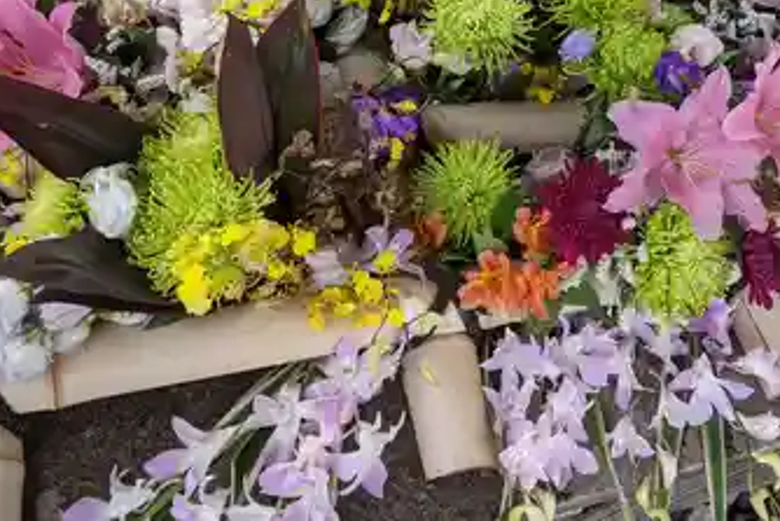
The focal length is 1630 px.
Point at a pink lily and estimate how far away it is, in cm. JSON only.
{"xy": [687, 160], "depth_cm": 111.5}
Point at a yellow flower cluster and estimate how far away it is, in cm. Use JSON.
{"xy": [239, 262], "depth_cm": 106.9}
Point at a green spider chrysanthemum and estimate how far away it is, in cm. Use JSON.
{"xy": [187, 192], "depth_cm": 105.9}
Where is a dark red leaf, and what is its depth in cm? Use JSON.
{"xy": [82, 274], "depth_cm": 102.8}
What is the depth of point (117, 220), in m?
1.05
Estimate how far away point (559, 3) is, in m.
1.23
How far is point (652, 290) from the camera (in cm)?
117.1
